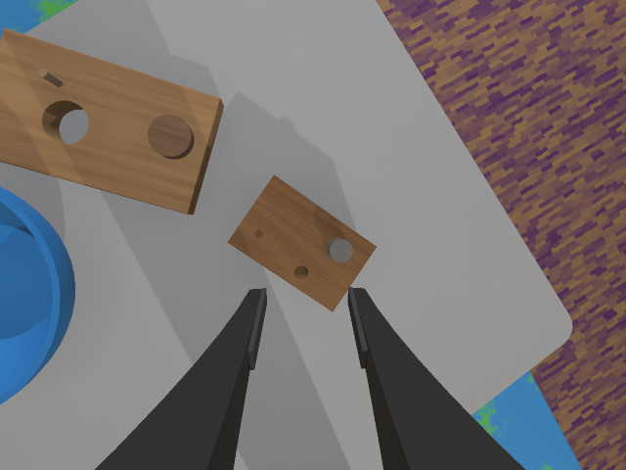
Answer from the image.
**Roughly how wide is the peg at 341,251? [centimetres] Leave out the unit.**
1.4

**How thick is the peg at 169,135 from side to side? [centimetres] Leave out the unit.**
2.6

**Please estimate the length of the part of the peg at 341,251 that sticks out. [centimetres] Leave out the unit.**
1.4

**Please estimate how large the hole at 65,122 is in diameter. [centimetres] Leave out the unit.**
2.8

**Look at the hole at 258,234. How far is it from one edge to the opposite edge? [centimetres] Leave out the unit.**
0.5

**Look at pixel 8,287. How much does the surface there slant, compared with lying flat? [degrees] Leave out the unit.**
0

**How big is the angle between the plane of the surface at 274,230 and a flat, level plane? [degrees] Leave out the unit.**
0

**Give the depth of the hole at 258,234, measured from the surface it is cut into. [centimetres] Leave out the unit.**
0.3

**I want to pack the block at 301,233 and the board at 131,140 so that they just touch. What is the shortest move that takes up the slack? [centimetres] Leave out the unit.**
3.4

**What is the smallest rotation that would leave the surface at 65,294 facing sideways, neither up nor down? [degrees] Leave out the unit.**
5

